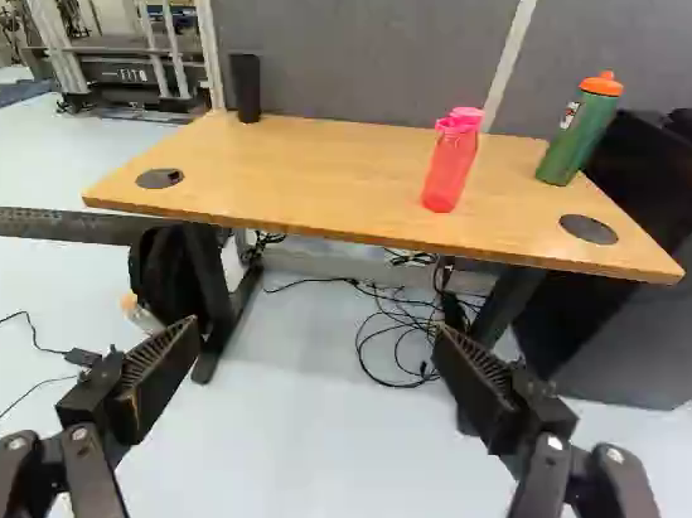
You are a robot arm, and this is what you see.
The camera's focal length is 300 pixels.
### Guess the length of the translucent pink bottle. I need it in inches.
6.7 in

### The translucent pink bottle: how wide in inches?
2.6 in

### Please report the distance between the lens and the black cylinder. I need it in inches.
32.5 in

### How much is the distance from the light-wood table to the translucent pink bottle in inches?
12.0 in

